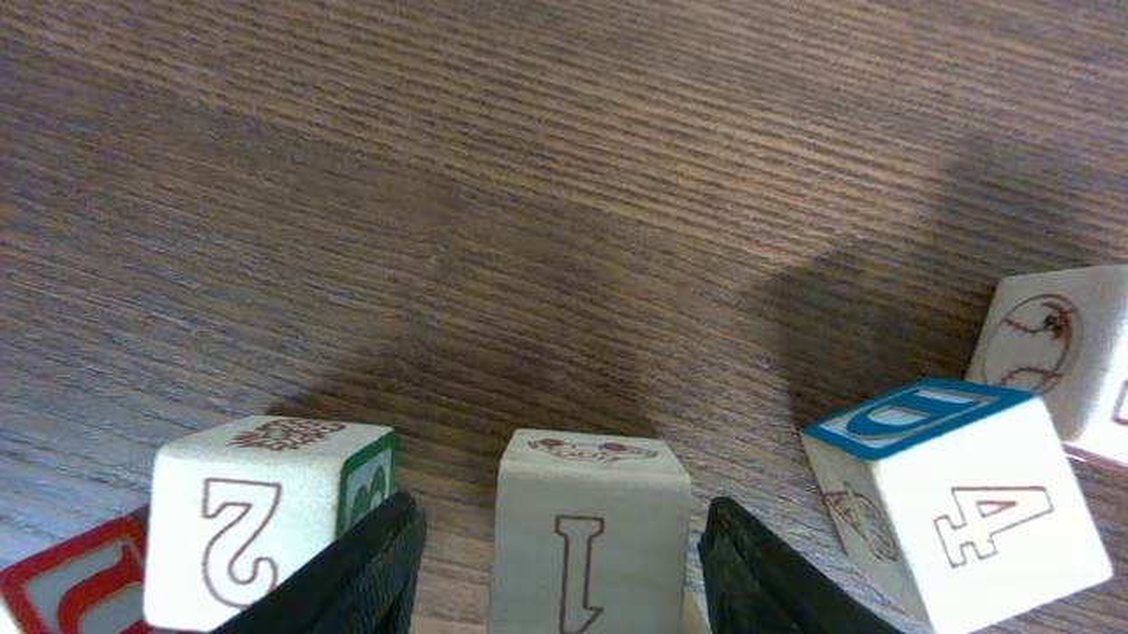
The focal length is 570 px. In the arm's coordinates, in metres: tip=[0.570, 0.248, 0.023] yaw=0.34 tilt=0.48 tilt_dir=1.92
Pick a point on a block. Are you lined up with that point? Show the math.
Block: at (954, 499)
Going straight down, the gripper lands at: (557, 524)
Gap right in the picture ≈ 0.061 m
Gap up in the picture ≈ 0.006 m
Picture right, in the arm's axes = (cos(yaw), sin(yaw)) = (cos(0.34), sin(0.34)) = (0.943, 0.333)
Picture up, in the arm's axes = (-sin(yaw), cos(yaw)) = (-0.333, 0.943)
Move = gap right × picture right + gap up × picture up = 0.061 × (0.943, 0.333) + 0.006 × (-0.333, 0.943) = (0.056, 0.026) m
Target = tip + move = (0.570, 0.248) + (0.056, 0.026) = (0.626, 0.274) m
Length of the move = √(0.056² + 0.026²) = 0.062 m
Lined up (within 0.02 m)? 0.062 ≥ 0.02, so no
